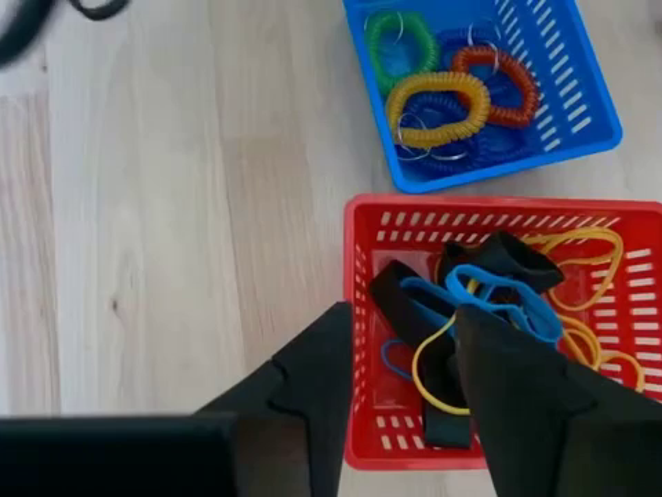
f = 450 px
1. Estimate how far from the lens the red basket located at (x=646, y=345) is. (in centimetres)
20.2
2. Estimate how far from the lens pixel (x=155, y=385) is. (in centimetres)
24.0
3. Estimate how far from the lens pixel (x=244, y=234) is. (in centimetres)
25.3
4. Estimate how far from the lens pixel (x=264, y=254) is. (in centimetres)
25.1
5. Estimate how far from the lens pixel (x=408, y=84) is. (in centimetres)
24.8
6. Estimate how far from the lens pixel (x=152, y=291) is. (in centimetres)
24.8
